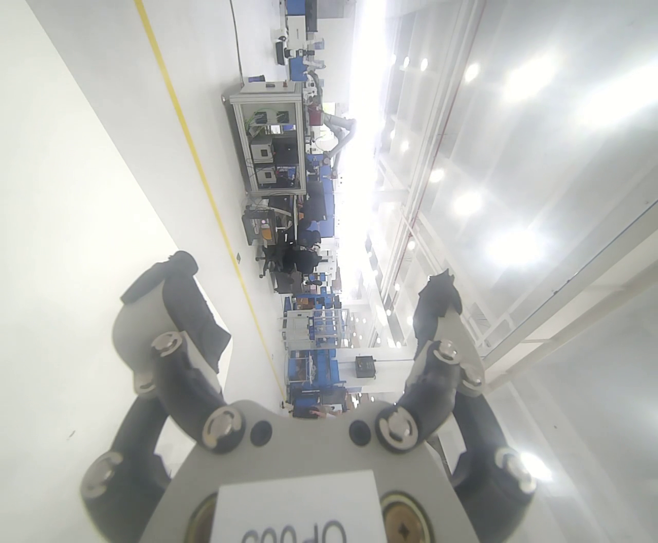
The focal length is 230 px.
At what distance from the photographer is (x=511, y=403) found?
4295 millimetres

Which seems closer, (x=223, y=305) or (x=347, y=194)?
(x=223, y=305)

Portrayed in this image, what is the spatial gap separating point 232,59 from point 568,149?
14.289ft

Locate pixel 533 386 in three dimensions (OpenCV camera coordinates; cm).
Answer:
(378.8, 203.5, 399.9)

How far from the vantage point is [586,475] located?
311.7 cm

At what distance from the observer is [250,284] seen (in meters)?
3.314

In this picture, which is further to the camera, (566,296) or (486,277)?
(486,277)

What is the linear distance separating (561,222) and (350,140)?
314.2cm

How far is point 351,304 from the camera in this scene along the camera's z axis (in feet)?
22.499

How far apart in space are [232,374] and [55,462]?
8.538 ft

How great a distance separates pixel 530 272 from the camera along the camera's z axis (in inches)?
145.72

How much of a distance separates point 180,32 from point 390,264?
6.343m

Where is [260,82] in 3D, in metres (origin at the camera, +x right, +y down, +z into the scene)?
(-0.725, -2.444, 2.991)

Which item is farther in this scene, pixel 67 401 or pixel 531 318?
pixel 531 318

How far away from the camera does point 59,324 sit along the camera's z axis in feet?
0.992

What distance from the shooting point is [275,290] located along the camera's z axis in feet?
15.722

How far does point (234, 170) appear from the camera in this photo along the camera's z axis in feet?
9.177

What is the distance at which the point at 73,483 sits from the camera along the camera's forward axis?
1.024 feet

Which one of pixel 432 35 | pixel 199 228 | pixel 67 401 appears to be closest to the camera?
pixel 67 401

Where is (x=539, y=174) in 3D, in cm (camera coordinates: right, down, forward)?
(320.5, -137.5, 329.1)

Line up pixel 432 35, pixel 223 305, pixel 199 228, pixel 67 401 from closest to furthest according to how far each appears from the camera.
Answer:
pixel 67 401 → pixel 199 228 → pixel 223 305 → pixel 432 35

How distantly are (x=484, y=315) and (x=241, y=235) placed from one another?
5003mm

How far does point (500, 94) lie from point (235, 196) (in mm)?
4389
